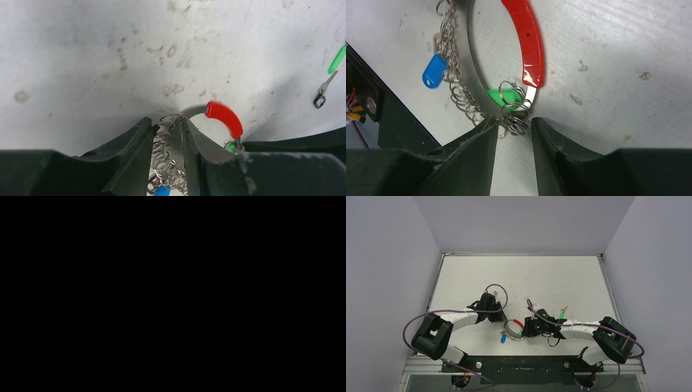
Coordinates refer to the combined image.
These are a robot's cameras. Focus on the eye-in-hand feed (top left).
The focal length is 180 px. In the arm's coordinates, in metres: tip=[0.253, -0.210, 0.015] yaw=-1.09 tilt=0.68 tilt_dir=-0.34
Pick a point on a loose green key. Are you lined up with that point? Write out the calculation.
Loose green key: at (337, 59)
Going straight down, the gripper lands at: (161, 115)
Gap right in the picture ≈ 0.327 m
Gap up in the picture ≈ 0.017 m
Picture right, in the arm's axes = (cos(yaw), sin(yaw)) = (cos(-1.09), sin(-1.09)) = (0.462, -0.887)
Picture up, in the arm's axes = (-sin(yaw), cos(yaw)) = (0.887, 0.462)
Move = gap right × picture right + gap up × picture up = 0.327 × (0.462, -0.887) + 0.017 × (0.887, 0.462) = (0.166, -0.282) m
Goal = tip + move = (0.253, -0.210) + (0.166, -0.282) = (0.419, -0.492) m
Distance to move = √(0.166² + (-0.282)²) = 0.327 m
Lined up (within 0.02 m)? 0.327 ≥ 0.02, so no
